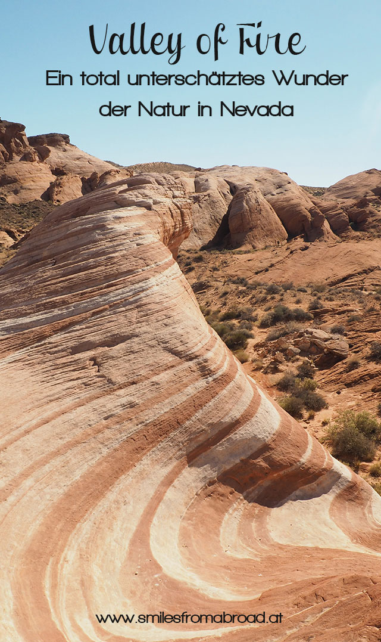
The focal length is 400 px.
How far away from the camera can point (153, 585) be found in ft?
12.0

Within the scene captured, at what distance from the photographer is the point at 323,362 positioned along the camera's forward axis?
14094mm

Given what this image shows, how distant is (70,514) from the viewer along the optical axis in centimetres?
393

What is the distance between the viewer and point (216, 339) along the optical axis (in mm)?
6457

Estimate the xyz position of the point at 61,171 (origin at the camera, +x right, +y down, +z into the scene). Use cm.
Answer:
(-1709, -1964, 5334)

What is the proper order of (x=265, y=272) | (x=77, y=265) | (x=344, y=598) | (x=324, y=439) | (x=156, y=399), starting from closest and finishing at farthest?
(x=344, y=598)
(x=156, y=399)
(x=77, y=265)
(x=324, y=439)
(x=265, y=272)

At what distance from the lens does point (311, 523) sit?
504 cm

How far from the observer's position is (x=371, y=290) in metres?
22.2

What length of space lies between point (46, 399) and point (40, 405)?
97 millimetres

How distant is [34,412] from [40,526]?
3.96 feet

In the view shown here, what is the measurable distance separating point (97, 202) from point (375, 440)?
8.15 meters

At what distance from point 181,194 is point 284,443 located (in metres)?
5.15

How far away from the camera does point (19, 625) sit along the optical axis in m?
2.90

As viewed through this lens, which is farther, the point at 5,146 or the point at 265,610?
the point at 5,146

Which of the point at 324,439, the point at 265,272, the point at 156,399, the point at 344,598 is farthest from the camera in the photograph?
the point at 265,272

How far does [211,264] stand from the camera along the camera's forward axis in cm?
3097

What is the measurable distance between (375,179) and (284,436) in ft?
177

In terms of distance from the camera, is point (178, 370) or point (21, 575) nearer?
point (21, 575)

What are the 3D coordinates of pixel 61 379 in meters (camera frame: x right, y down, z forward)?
(-1.57, 0.71, 4.89)

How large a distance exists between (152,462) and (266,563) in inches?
62.6

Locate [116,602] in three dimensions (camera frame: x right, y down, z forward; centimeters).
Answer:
(-63, 241, 347)

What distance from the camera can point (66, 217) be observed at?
7.10 m

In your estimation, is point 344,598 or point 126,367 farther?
point 126,367
